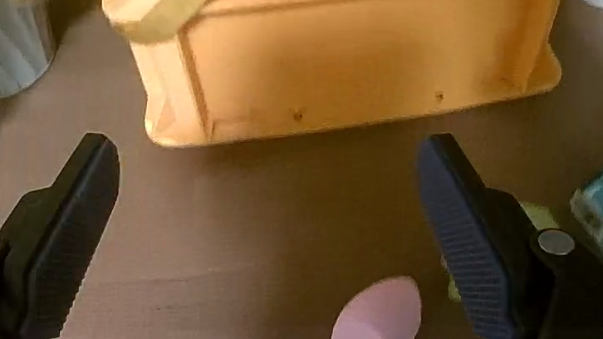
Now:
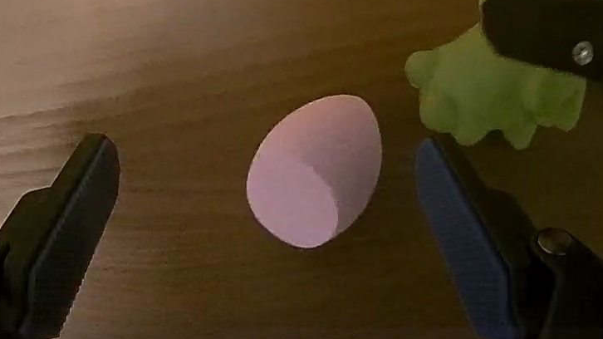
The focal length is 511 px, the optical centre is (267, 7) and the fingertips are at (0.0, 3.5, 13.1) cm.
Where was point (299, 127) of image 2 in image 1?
[369, 298]
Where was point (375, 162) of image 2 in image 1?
[417, 318]
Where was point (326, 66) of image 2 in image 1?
[388, 253]
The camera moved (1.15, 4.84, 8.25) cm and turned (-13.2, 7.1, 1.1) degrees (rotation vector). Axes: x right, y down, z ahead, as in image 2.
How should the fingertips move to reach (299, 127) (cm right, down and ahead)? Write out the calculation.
Match in image 1: (369, 298)
Lens distortion: too large to triangulate
Depth by eye ~ 14.6 cm
Right of the camera = (x - centre x) * depth / focal length = (299 - 267) * 14.6 / 511 = 0.9 cm
Down from the camera = (y - centre y) * depth / focal length = (127 - 7) * 14.6 / 511 = 3.4 cm
From the fingertips = (right, down, depth) - fingertips = (0.9, 3.4, 14.6) - (0.0, 3.5, 13.1) = (0.9, -0.1, 1.5) cm
Between the fingers? maybe
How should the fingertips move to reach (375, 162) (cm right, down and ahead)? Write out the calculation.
Match in image 1: (417, 318)
Lens distortion: too large to triangulate
Depth by eye ~ 15.3 cm
Right of the camera ~ 3.4 cm
Down from the camera ~ 4.9 cm
From the fingertips = (right, down, depth) - fingertips = (3.4, 4.9, 15.3) - (0.0, 3.5, 13.1) = (3.4, 1.4, 2.2) cm
Between the fingers? no
